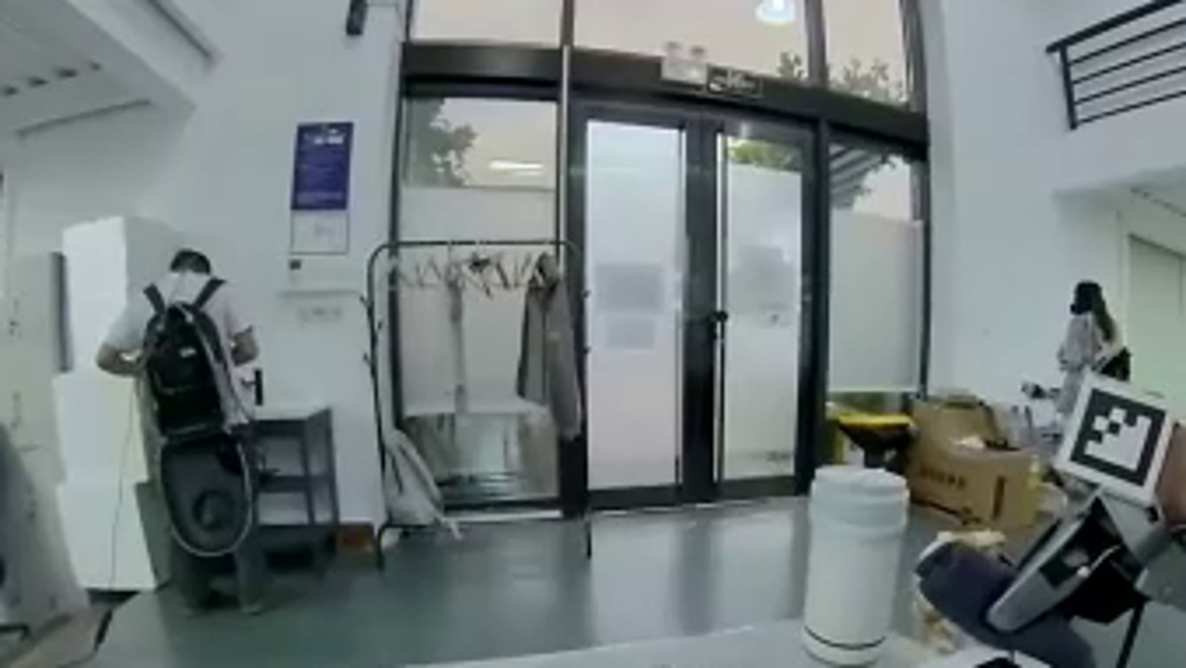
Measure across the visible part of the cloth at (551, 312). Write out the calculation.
Actual size ≈ 73.8 cm
Edge pixels: (551, 257), (551, 414)
Apparent size = 414 − 257 = 157 px
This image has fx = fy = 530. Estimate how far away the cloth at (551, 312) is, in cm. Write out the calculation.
Depth = focal length × actual size ÷ apparent size = 530 × 73.8 ÷ 157 = 249.1 cm
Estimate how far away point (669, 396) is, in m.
3.110
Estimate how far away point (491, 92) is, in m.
2.574
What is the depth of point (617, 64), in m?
2.679
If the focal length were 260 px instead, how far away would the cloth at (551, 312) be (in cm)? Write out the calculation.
Depth = focal length × actual size ÷ apparent size = 260 × 73.8 ÷ 157 = 122.2 cm
